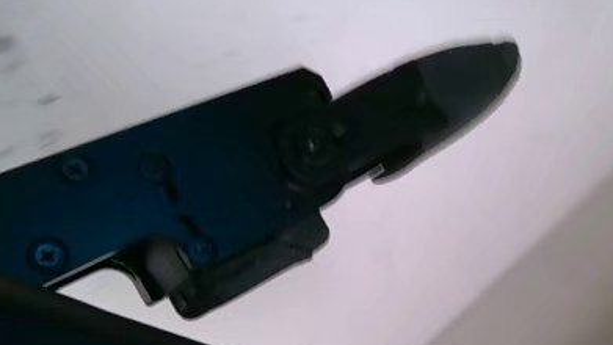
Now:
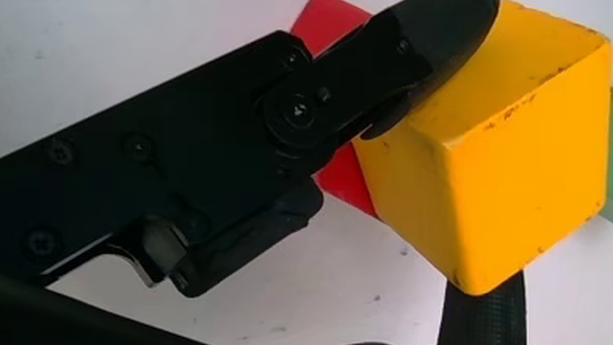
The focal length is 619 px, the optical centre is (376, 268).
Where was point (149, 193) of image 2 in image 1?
on the gripper
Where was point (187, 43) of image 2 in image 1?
out of view
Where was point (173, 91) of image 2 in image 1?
on the gripper
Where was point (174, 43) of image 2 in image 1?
out of view
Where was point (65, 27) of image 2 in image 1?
out of view
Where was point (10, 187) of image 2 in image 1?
on the gripper
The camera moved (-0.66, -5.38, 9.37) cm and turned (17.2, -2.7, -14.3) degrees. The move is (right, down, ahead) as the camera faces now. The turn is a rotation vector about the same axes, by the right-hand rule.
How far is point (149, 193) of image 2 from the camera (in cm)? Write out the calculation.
In image 1: it moves with the camera, so can't triangulate
Depth ≈ 7.9 cm
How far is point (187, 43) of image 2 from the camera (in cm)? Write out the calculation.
In image 1: out of view, so can't triangulate
Depth ≈ 17.8 cm
